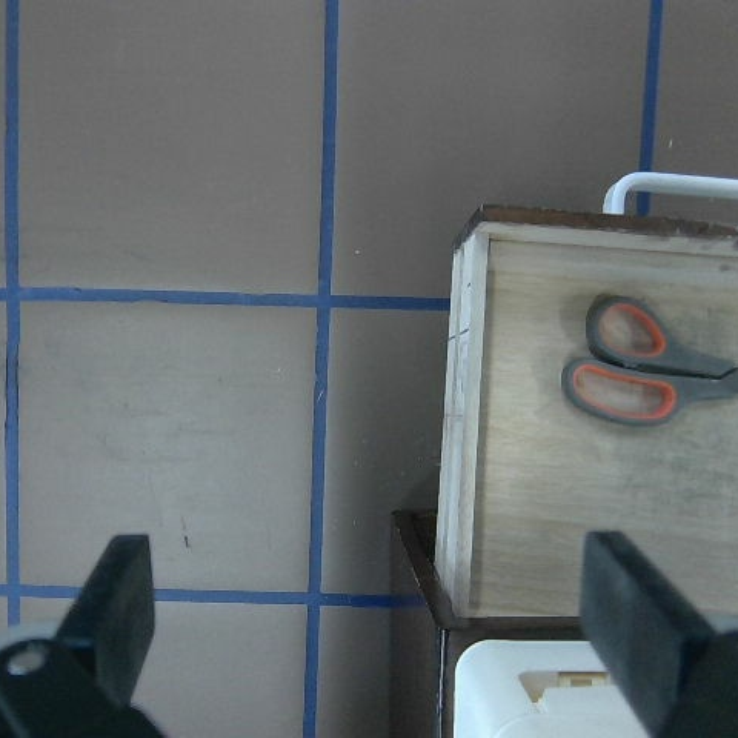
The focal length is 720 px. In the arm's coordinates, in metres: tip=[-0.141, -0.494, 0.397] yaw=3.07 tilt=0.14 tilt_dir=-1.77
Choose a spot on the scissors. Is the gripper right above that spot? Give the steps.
Scissors: pixel (646, 377)
Where the gripper would land: (333, 383)
Error right in the picture: about 0.186 m
Error up in the picture: about 0.011 m
Picture right, in the arm's axes = (cos(yaw), sin(yaw)) = (cos(3.07), sin(3.07)) = (-0.997, 0.072)
Picture up, in the arm's axes = (-sin(yaw), cos(yaw)) = (-0.072, -0.997)
Move = error right * picture right + error up * picture up = 0.186 * (-0.997, 0.072) + 0.011 * (-0.072, -0.997) = (-0.186, 0.002) m
Goal = tip + move = (-0.141, -0.494) + (-0.186, 0.002) = (-0.327, -0.492) m
Length of the move = sqrt((-0.186)^2 + 0.002^2) = 0.186 m
Lined up (within 0.02 m)? 0.186 >= 0.02, so no
